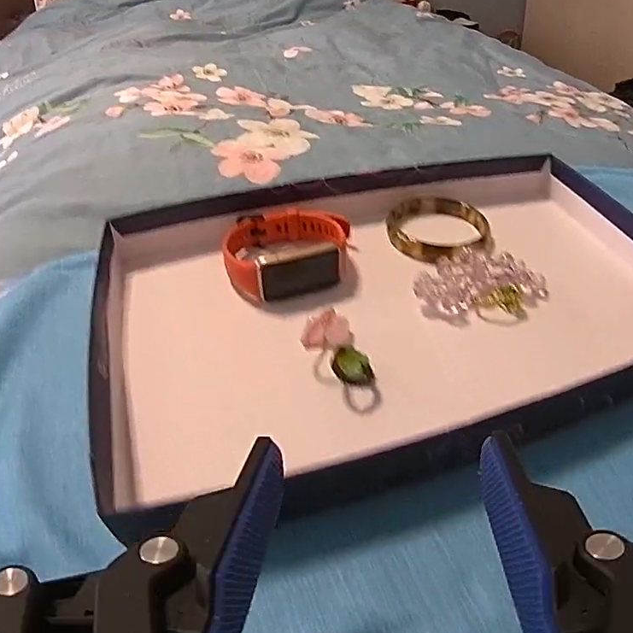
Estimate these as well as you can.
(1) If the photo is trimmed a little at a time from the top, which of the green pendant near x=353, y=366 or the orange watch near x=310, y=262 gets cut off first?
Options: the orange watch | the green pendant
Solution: the orange watch
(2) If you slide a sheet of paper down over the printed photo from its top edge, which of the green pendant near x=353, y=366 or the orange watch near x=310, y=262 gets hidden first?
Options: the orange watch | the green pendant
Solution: the orange watch
